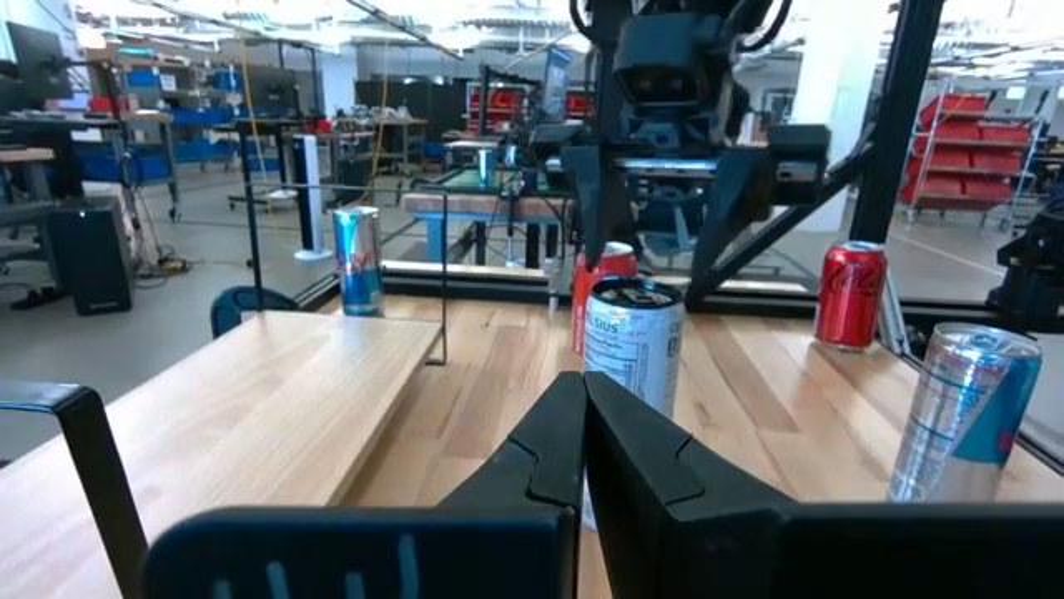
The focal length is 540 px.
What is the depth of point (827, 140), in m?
0.291
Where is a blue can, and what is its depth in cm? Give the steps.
Pixel: (356, 222)
Opposite edges: (339, 263), (379, 260)
Size in the image = √((379 − 339)² + (263 − 260)²) = 40 px
Actual size ≈ 4.9 cm
Depth = focal length × actual size ÷ size in the image = 540 × 4.9 ÷ 40 = 66.2 cm
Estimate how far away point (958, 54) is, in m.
4.262
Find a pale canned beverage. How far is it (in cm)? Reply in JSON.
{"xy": [981, 360], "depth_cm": 30.5}
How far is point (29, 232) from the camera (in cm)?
343.7
